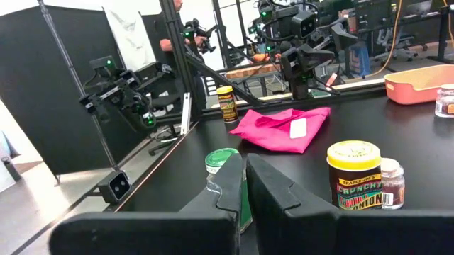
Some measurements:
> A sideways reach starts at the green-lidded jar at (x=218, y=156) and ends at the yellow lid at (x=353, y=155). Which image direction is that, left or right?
Right
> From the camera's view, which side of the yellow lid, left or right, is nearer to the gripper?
Left
